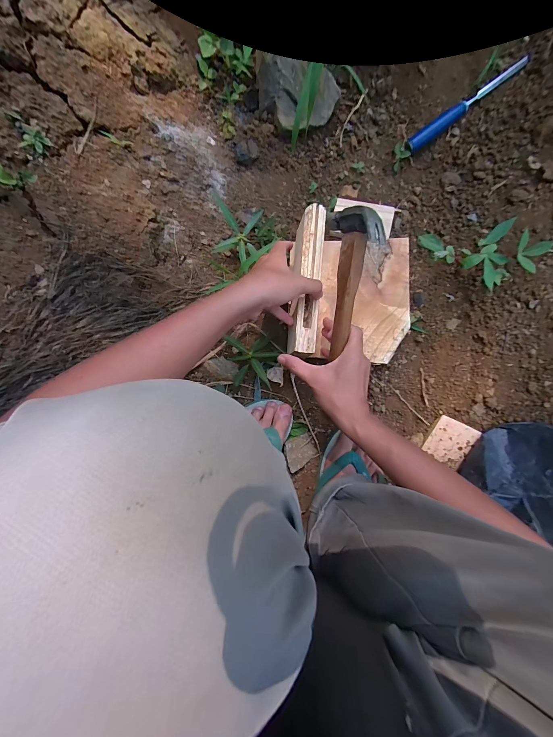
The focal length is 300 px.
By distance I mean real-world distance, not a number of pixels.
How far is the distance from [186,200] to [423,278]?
0.42 metres

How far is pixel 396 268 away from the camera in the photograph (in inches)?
19.69

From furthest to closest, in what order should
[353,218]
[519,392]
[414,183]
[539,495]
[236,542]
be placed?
[414,183], [519,392], [539,495], [353,218], [236,542]

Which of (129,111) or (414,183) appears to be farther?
(414,183)

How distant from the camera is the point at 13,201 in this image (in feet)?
1.36

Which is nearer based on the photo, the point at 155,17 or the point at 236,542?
the point at 236,542

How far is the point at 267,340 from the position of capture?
0.51 metres

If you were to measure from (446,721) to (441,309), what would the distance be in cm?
48.9

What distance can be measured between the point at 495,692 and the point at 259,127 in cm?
70.1

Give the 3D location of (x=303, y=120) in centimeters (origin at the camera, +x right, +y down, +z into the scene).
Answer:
(4.6, -42.2, 51.2)

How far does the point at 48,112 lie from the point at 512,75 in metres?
0.72

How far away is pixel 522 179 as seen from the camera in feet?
1.56

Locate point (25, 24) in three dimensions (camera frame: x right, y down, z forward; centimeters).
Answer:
(-33.4, -45.8, 40.1)

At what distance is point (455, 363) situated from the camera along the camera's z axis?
500 mm

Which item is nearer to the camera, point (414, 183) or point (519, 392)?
point (519, 392)

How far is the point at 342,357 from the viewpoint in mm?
391

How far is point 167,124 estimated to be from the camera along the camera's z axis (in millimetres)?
485

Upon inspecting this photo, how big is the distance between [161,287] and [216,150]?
261 mm

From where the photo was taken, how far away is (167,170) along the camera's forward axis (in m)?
0.49

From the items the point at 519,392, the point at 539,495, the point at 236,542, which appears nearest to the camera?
the point at 236,542

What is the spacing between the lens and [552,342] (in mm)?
463

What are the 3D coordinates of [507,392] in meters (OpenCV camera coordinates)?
(0.377, 0.040, 0.492)

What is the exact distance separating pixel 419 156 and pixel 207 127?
1.237ft
